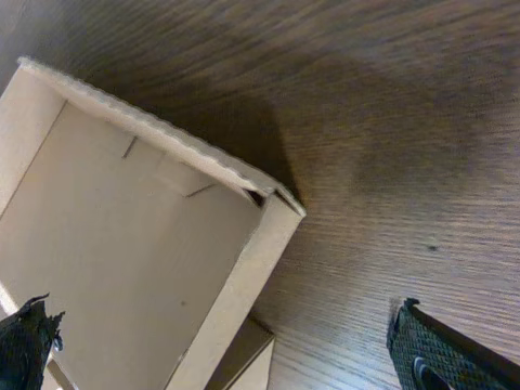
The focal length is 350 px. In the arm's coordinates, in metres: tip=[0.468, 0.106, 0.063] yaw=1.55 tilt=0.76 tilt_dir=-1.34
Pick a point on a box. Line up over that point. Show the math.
Box: pixel (115, 218)
Where the gripper would land: (344, 209)
Error right in the image ≈ -0.112 m
Error up in the image ≈ -0.041 m
Image right, in the arm's axes = (cos(yaw), sin(yaw)) = (cos(1.55), sin(1.55)) = (0.021, 1.000)
Image up, in the arm's axes = (-sin(yaw), cos(yaw)) = (-1.000, 0.021)
Move = error right × image right + error up × image up = -0.112 × (0.021, 1.000) + (-0.041) × (-1.000, 0.021) = (0.039, -0.113) m
Target = tip + move = (0.468, 0.106) + (0.039, -0.113) = (0.507, -0.007) m
Length of the move = √(0.039² + (-0.113)²) = 0.120 m
Lined up before moving (within 0.02 m)? 0.120 ≥ 0.02, so no
